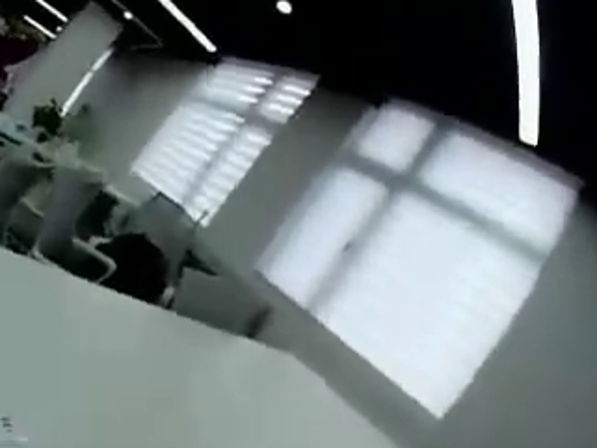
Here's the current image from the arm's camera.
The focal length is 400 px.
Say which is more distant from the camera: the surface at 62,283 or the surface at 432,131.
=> The surface at 432,131
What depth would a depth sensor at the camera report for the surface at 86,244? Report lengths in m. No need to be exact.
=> 2.0 meters
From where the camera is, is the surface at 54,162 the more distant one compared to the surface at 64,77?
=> Nope
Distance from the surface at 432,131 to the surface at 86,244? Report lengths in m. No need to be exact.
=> 2.6 meters
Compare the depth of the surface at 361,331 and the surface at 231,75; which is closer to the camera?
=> The surface at 361,331
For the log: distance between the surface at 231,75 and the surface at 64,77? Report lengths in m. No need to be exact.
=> 2.5 meters
